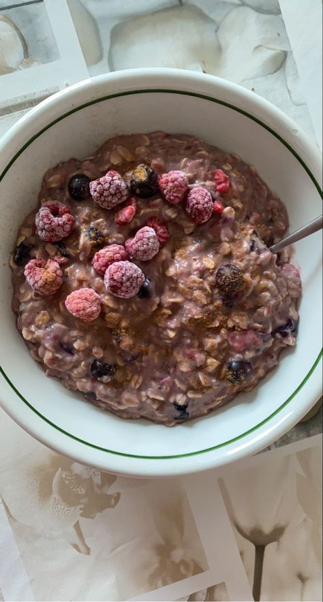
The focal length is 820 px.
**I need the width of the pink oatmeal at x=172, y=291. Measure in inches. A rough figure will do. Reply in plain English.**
Roughly 6 in.

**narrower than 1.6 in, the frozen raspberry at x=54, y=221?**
yes

